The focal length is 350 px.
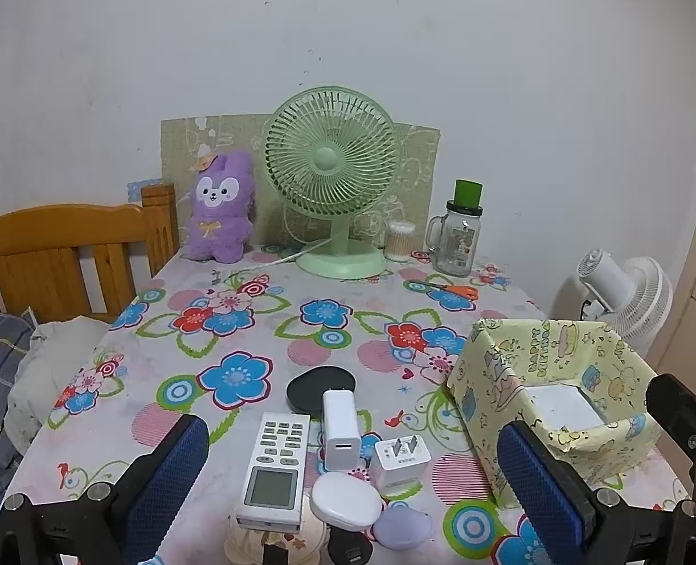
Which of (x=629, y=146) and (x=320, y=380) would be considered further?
(x=629, y=146)

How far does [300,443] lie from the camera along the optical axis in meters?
0.263

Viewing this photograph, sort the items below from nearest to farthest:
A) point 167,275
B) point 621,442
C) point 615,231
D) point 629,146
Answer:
point 621,442 < point 167,275 < point 629,146 < point 615,231

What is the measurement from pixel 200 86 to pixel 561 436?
80.1 centimetres

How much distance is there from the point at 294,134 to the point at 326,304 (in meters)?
0.264

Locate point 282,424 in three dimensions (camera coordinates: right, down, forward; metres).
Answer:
(-0.058, 0.124, 0.286)

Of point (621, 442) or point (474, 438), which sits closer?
point (621, 442)

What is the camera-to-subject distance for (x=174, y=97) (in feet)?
1.987

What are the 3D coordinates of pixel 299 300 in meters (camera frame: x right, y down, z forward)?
(-0.075, 0.027, 0.539)

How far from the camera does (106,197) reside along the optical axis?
2.196 feet

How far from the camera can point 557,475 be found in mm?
67

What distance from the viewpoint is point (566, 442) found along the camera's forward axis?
182 mm

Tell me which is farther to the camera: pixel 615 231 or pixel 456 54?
pixel 615 231

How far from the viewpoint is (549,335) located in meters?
0.333

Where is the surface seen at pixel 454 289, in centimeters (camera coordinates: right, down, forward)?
(19.5, 1.0, 62.3)

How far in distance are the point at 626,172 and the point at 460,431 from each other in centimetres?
93.9

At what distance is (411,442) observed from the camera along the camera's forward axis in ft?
0.810

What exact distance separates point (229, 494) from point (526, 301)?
593mm

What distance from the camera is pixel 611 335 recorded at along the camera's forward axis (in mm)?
325

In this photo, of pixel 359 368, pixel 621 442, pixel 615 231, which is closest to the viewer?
pixel 621 442

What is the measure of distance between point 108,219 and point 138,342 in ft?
1.420

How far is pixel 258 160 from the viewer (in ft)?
2.260

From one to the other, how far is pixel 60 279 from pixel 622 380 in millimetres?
1147
